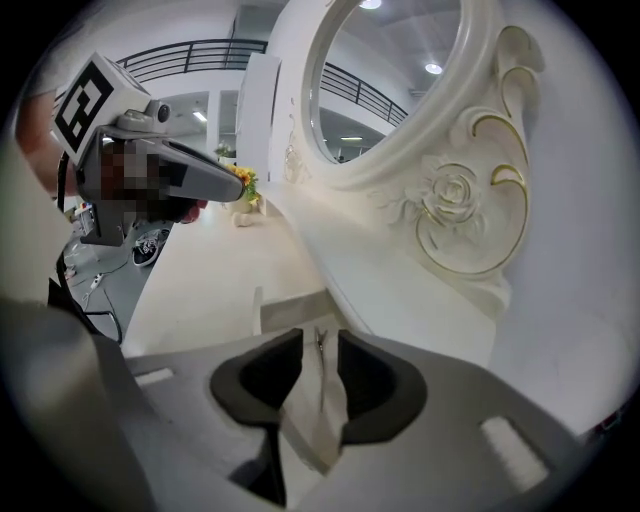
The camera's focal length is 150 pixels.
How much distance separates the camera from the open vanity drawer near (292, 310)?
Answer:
160 mm.
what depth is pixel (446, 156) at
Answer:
122 mm.
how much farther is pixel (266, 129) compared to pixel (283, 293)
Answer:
769 mm.
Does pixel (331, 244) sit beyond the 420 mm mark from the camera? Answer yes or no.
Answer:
No.
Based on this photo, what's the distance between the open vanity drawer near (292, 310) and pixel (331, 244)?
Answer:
96 mm.
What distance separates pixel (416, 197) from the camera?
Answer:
169 mm.
